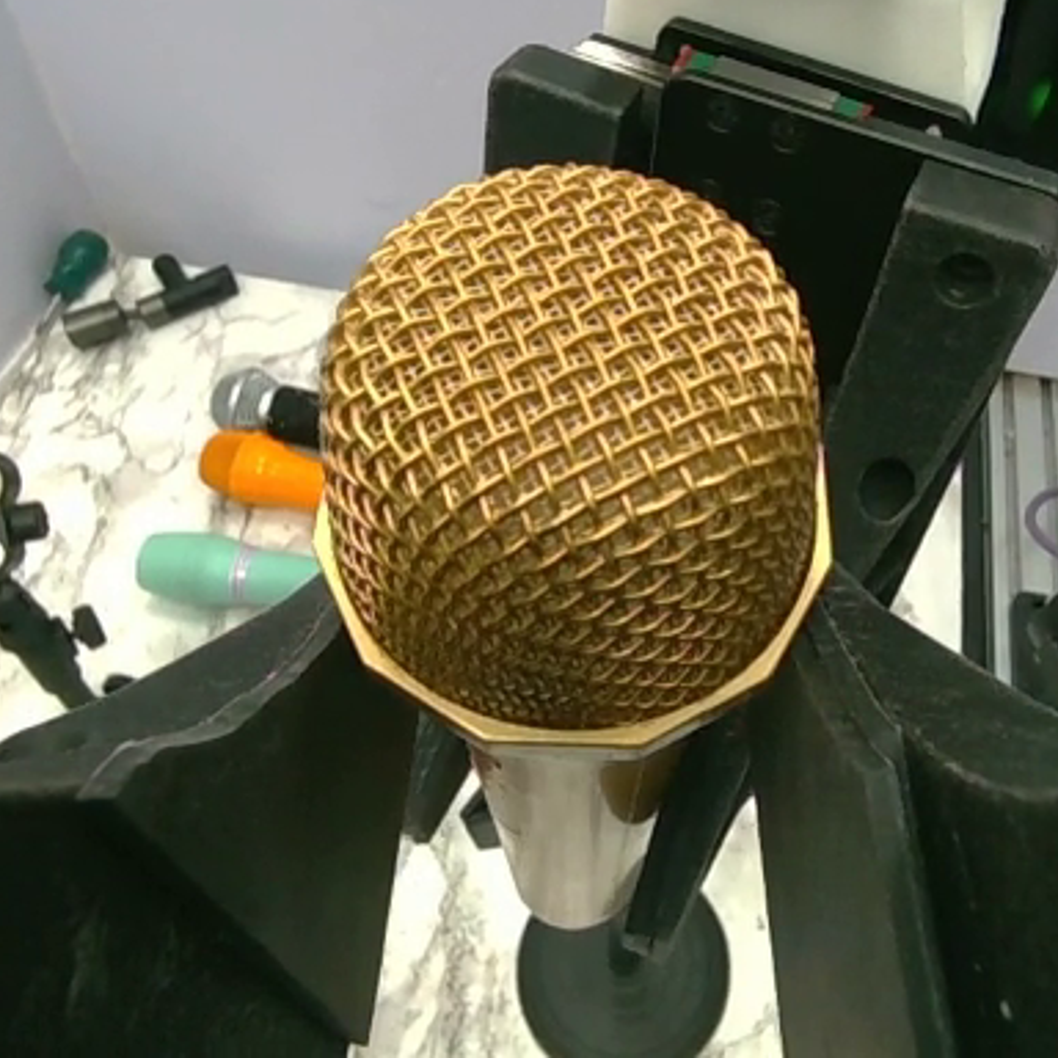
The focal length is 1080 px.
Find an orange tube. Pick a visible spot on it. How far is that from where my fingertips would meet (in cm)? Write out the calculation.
Where the fingertips would meet: at (597, 546), depth ≈ 14.9 cm
Orange tube: at (246, 467), depth ≈ 71.0 cm
Ahead = object depth - fingertip depth = 71.0 - 14.9 = 56.1 cm
Right of the fingertips ≈ -25.6 cm
Down from the fingertips ≈ 1.9 cm
Distance = √(ahead² + right² + down²) = √(56.1² + (-25.6)² + 1.9²) = 61.7 cm
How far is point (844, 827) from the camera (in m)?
0.079
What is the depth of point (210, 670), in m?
0.090
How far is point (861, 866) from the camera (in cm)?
7.3
